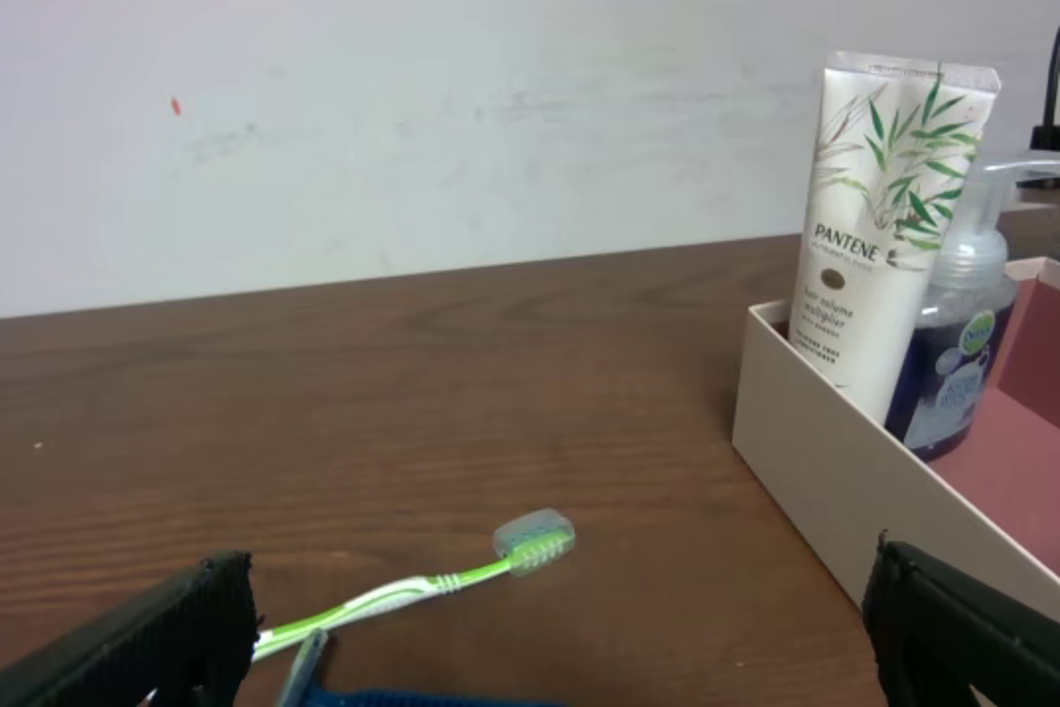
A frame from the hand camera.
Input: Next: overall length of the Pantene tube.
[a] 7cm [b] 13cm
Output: [b] 13cm
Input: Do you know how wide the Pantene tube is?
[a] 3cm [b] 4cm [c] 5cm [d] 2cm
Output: [c] 5cm
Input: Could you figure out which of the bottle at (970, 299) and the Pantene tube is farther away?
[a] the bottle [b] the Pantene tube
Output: [a] the bottle
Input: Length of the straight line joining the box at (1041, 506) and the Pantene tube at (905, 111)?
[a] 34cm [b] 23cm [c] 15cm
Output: [b] 23cm
